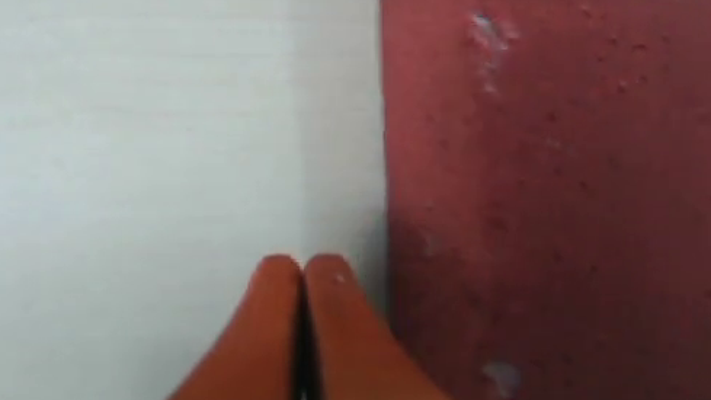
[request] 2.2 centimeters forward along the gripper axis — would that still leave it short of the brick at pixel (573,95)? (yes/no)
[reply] No
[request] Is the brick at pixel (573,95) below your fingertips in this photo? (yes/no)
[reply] No
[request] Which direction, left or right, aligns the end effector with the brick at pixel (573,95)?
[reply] Right
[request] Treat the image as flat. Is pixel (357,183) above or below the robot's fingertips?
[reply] Above
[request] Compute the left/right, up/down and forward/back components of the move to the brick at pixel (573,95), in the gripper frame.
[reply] 4.4 centimeters to the right, then 3.5 centimeters up, then 1.1 centimeters forward
